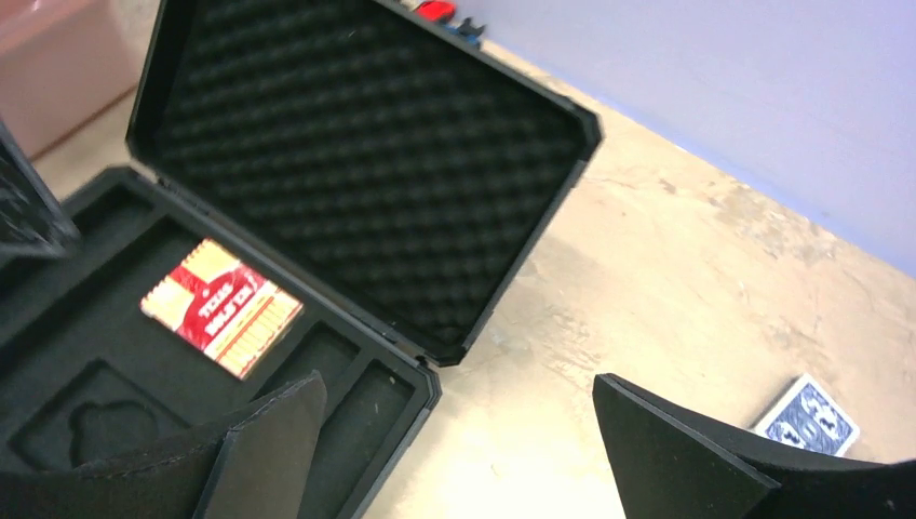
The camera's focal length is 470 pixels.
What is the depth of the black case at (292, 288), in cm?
39.0
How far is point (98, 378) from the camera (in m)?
0.323
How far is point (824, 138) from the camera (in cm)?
50.1
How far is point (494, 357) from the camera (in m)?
0.425
